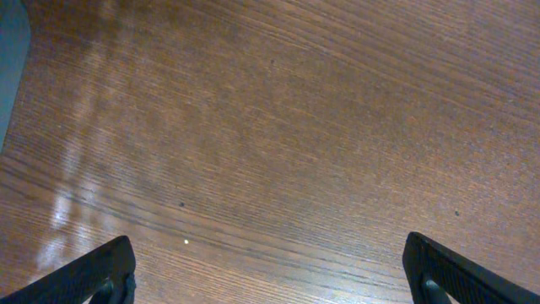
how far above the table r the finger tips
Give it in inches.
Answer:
I'd estimate 4.5 inches.
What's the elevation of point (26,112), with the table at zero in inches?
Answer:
It's 0.0 inches up.
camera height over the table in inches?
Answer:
It's 8.1 inches up.
